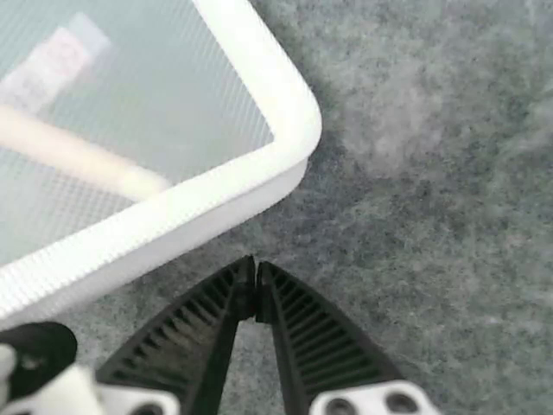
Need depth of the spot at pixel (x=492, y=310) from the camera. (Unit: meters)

About 0.151 m

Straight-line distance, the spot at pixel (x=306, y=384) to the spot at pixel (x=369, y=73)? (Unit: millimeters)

About 132 mm

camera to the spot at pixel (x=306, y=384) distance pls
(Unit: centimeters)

About 8.2 cm

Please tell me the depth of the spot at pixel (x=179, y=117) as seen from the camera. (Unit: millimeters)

About 152 mm

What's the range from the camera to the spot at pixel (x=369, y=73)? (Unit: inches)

About 6.6 in

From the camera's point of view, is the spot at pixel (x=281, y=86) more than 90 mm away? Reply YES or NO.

YES

